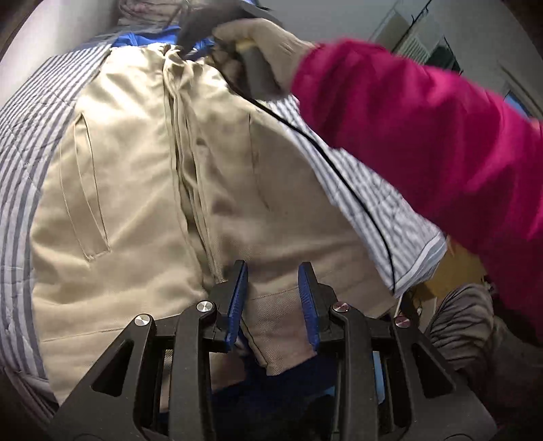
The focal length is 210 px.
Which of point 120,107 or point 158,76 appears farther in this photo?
point 158,76

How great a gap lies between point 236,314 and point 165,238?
8.8 cm

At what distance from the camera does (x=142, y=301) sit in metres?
0.103

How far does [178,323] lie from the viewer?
6.4 centimetres

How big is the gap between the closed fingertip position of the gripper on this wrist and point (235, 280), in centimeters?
3.7

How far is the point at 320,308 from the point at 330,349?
18mm

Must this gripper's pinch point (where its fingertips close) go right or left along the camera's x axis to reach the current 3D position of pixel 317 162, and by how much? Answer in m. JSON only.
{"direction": "right", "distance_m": 0.069}

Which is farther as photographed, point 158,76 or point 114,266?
point 158,76

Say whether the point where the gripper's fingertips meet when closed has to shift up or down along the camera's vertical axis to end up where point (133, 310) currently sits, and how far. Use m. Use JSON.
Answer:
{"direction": "down", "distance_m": 0.023}

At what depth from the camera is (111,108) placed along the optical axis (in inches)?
6.68

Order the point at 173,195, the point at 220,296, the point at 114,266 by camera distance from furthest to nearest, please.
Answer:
the point at 173,195 > the point at 114,266 > the point at 220,296

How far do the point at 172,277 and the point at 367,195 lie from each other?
0.972 feet

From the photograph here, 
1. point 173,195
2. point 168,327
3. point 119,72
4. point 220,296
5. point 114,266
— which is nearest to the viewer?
point 168,327

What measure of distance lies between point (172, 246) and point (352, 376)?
0.133 m

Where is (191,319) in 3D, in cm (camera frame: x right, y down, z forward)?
(-2.9, 3.9, 6.6)

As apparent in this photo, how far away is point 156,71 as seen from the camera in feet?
0.768

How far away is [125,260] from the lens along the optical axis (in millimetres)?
116

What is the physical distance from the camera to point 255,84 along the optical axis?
7.33 inches

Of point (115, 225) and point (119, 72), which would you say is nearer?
point (115, 225)

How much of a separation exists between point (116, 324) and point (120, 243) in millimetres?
59

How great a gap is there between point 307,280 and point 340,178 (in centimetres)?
22.9

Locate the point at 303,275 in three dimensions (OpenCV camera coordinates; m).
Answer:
(0.018, 0.032, 0.106)

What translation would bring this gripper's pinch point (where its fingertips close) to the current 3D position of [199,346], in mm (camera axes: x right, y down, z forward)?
(-23, 7, -76)

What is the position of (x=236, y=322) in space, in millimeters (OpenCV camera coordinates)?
(-14, 44, 77)

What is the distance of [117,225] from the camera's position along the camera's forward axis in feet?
0.415

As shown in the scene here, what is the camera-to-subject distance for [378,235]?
26.3cm

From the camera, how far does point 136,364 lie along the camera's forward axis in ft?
0.137
